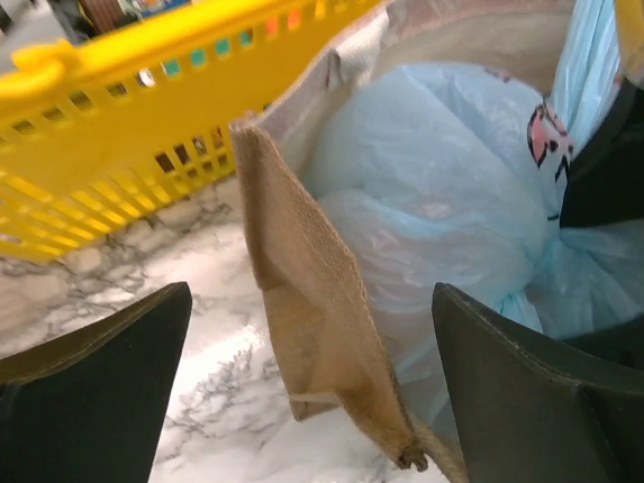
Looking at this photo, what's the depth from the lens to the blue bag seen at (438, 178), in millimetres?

193mm.

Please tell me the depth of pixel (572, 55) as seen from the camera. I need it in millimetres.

219mm.

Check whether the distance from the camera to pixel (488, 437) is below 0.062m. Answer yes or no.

No.

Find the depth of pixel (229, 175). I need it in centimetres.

43.6cm.

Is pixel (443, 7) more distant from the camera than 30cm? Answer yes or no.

No.

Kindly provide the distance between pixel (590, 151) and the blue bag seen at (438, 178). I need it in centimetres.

6.9cm.

